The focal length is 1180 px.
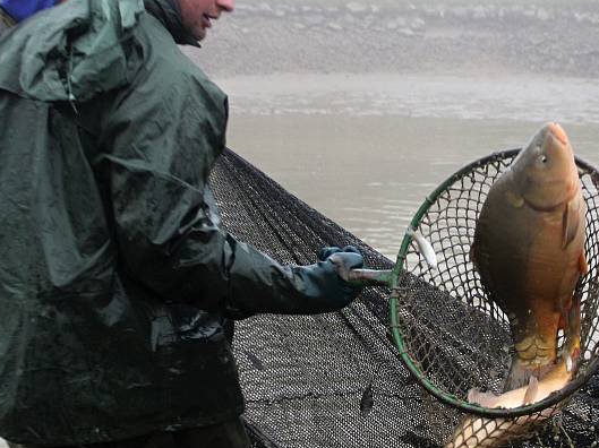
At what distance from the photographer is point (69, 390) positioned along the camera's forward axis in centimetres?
280

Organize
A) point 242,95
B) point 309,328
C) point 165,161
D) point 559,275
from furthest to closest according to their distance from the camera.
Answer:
1. point 242,95
2. point 309,328
3. point 559,275
4. point 165,161

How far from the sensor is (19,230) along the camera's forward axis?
275 cm

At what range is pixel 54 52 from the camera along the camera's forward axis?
9.03 feet

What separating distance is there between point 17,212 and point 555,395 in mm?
1346

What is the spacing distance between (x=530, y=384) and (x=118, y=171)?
1.24 meters

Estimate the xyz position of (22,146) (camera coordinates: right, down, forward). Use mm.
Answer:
(-640, -179, 2752)

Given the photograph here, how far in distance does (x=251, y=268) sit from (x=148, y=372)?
36cm

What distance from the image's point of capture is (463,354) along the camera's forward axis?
3460mm

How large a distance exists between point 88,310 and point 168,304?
24 cm

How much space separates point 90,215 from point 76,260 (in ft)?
0.36

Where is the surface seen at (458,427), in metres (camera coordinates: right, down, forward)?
(0.45, 0.57, 3.32)

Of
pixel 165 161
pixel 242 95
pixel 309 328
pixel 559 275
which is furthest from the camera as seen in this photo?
pixel 242 95

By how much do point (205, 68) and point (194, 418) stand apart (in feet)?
92.6

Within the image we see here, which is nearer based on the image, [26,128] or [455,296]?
[26,128]

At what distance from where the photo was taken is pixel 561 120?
22.8m

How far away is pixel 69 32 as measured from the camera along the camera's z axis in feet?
9.13

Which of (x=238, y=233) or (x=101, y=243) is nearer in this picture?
(x=101, y=243)

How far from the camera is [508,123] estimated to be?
22.5 m

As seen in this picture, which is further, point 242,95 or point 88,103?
point 242,95

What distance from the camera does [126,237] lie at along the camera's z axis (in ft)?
8.95

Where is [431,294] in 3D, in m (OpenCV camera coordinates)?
(0.38, 0.20, 3.40)

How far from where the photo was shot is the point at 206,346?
2994 mm
